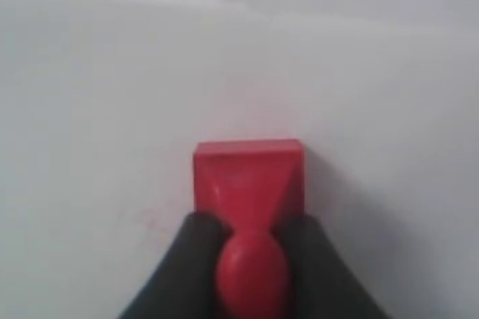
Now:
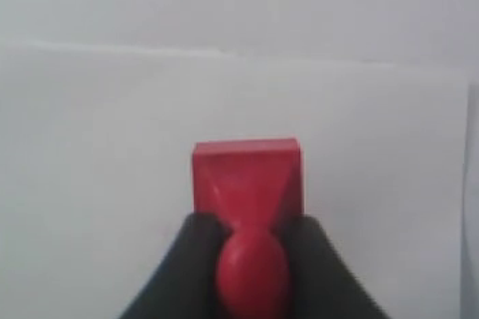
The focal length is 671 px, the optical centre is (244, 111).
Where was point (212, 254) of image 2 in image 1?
on the gripper
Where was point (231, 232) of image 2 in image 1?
on the gripper
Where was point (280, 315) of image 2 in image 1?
on the gripper
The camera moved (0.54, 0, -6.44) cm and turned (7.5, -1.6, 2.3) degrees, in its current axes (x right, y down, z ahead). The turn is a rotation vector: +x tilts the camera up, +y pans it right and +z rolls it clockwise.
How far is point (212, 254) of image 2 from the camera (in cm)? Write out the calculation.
Same point in image 1: it moves with the camera, so can't triangulate
Estimated depth ≈ 10.2 cm
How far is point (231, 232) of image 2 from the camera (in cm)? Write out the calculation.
Same point in image 1: it moves with the camera, so can't triangulate
Estimated depth ≈ 10.7 cm
